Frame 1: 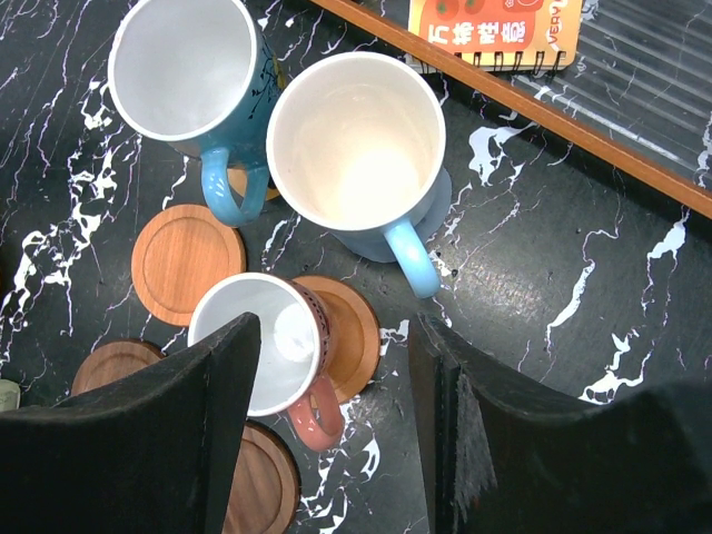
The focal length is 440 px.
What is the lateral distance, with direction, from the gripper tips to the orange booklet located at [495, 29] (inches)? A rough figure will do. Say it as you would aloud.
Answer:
four inches to the right
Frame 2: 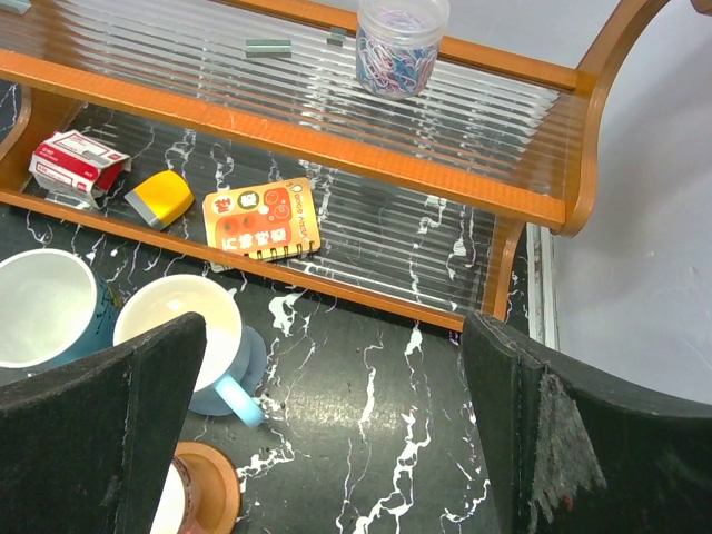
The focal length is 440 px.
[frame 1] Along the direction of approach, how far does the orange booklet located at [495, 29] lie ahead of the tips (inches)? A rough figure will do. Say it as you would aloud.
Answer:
eight inches
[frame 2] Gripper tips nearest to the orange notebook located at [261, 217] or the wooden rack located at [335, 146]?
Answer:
the wooden rack
